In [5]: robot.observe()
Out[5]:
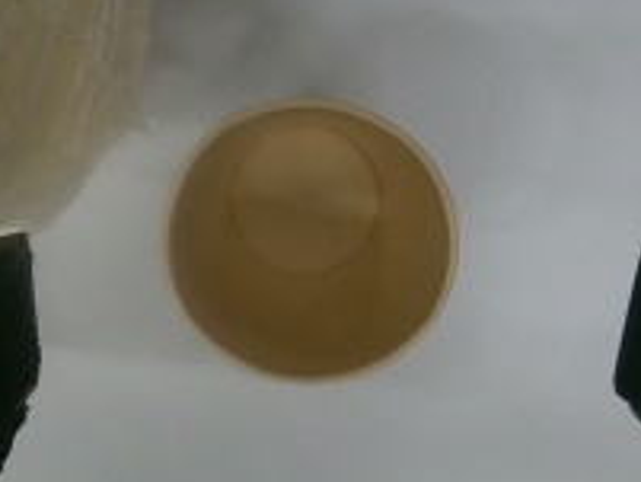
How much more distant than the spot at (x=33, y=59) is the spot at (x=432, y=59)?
roughly 110 mm

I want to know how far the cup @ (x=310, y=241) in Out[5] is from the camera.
roughly 254 mm

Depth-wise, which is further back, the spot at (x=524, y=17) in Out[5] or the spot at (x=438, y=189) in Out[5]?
the spot at (x=524, y=17) in Out[5]

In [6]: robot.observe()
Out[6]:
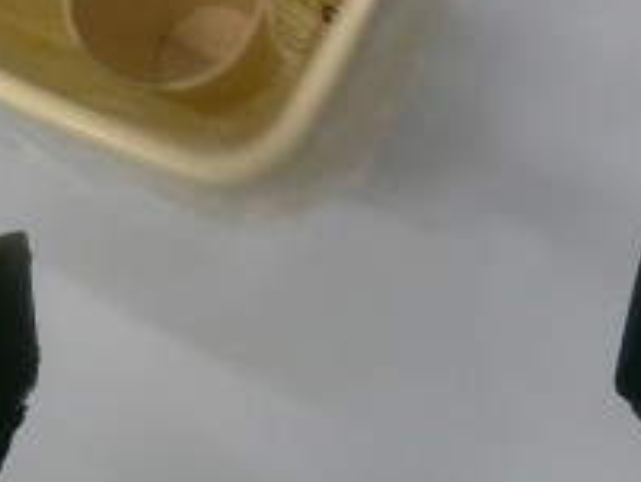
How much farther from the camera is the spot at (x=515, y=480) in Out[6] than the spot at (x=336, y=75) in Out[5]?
69 mm

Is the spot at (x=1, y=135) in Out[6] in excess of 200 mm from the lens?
yep

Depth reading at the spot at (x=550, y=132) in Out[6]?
roughly 321 mm

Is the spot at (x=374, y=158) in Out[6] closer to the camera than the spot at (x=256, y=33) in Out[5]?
nope

